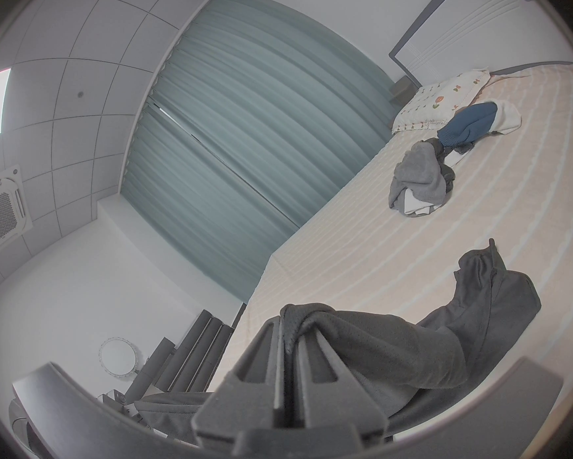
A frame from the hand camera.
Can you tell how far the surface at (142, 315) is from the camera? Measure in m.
About 1.70 meters
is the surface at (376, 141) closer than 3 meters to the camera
Yes
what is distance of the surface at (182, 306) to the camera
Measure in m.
About 2.16 meters
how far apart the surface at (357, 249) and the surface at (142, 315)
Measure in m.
About 2.67 meters
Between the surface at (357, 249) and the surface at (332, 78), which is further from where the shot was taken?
The surface at (332, 78)
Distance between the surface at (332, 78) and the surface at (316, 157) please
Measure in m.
About 0.75 meters
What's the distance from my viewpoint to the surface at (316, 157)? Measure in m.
About 1.50 meters
